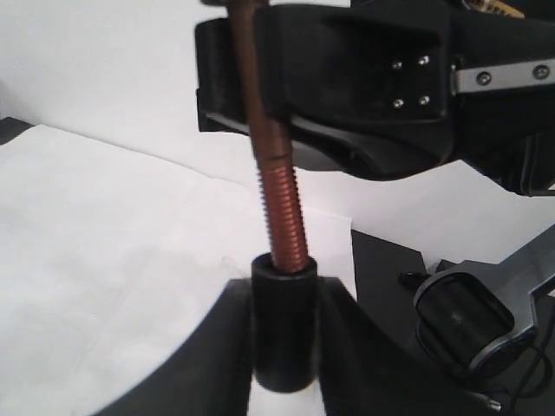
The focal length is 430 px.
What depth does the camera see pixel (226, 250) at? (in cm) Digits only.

63

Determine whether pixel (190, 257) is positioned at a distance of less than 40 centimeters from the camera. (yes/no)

no

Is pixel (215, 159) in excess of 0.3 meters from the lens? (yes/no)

yes

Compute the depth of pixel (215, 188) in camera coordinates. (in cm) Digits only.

76

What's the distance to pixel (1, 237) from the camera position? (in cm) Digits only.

53

